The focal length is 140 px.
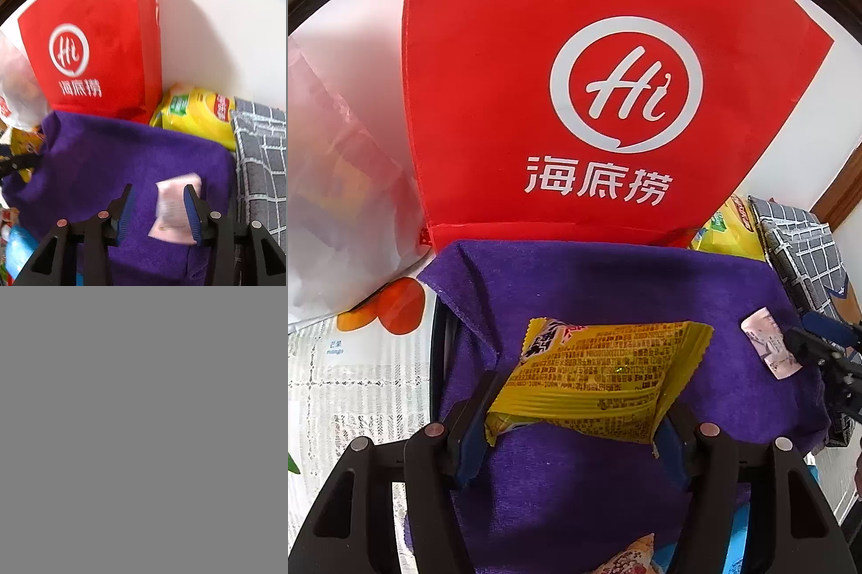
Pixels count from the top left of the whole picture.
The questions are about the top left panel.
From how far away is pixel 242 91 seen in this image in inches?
8.67

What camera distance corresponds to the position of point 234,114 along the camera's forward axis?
0.551 feet

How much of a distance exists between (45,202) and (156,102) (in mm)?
246

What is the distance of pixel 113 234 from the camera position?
2.37 inches

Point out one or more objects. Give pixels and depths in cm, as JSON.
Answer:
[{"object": "yellow chip bag", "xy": [198, 115], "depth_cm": 20.0}, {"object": "red bag", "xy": [101, 57], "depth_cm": 14.3}, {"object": "purple cloth", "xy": [115, 156], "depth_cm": 21.0}, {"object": "grey checked cushion", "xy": [281, 161], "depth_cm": 14.2}]

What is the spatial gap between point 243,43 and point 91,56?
24.0cm

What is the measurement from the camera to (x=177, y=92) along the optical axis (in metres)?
0.225

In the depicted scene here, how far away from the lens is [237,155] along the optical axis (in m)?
0.174

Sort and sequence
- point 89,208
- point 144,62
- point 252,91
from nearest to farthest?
1. point 144,62
2. point 89,208
3. point 252,91

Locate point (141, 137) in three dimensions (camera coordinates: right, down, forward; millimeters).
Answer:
(-2, -8, 208)

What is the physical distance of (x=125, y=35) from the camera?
0.374ft

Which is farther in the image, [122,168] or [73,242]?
[122,168]

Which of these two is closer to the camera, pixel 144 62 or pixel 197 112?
pixel 144 62

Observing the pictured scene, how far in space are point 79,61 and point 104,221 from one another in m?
0.187

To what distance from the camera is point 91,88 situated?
0.187m

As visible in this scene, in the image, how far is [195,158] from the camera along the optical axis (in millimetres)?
179

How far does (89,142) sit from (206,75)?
9.60 inches

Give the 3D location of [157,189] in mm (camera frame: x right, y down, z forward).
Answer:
(17, 58, 172)
